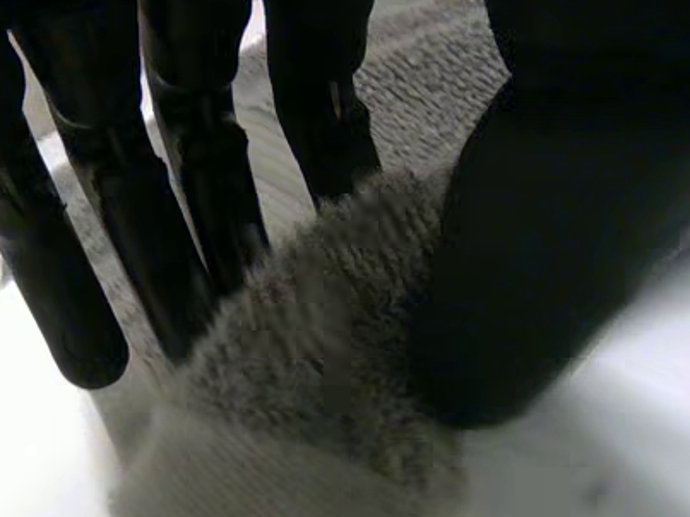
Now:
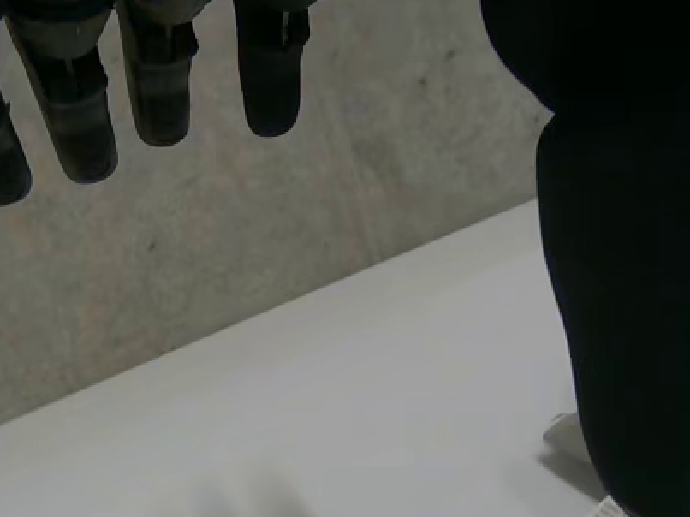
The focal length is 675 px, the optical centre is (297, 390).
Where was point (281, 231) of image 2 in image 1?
out of view
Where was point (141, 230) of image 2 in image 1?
out of view
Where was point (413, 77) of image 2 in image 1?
out of view
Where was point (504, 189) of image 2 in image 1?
out of view
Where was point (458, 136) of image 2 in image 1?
out of view
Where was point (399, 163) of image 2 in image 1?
out of view
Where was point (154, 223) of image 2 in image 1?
out of view
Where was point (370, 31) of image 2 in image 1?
out of view
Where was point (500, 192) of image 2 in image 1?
out of view
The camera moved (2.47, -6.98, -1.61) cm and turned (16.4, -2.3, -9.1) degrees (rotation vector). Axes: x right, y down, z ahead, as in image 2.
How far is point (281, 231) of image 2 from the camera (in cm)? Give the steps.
In image 1: out of view, so can't triangulate
Estimated depth ≈ 66.4 cm
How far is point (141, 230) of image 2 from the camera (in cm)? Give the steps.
In image 1: out of view, so can't triangulate
Estimated depth ≈ 62.8 cm
